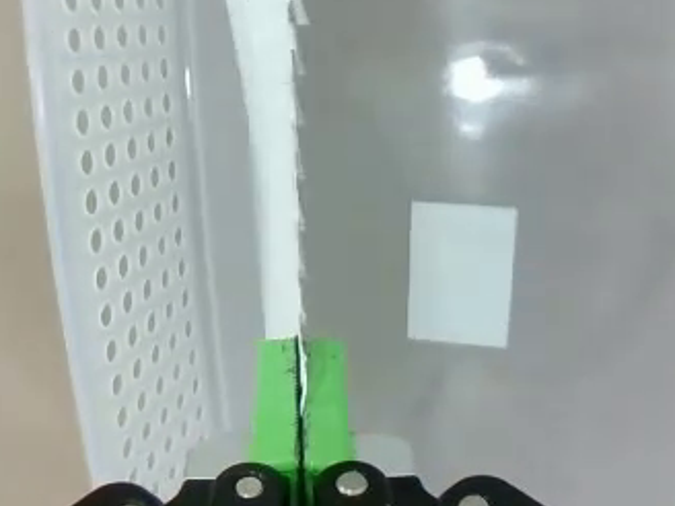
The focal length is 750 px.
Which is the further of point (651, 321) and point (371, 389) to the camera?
point (371, 389)

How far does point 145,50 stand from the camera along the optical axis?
233 millimetres

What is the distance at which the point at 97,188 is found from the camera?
8.53 inches

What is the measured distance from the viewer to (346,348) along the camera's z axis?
27.1 cm

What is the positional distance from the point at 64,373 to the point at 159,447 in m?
0.081

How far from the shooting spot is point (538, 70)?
0.739 feet

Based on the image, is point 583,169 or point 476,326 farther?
point 476,326

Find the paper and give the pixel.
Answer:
(266, 83)

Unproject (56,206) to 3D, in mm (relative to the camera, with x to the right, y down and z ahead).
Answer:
(-80, -12, 203)

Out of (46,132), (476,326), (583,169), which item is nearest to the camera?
(46,132)

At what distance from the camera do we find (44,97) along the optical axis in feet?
0.631

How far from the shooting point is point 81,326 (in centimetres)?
21.5

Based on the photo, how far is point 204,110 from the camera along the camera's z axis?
25.8 cm

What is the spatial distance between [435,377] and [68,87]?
0.159m

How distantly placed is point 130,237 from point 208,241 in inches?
1.72

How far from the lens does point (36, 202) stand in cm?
29.1

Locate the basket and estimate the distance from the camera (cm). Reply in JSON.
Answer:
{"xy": [120, 186], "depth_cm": 22.8}

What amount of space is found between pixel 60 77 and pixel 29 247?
12.4 cm

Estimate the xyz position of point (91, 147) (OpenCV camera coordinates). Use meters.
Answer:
(-0.073, -0.031, 0.213)
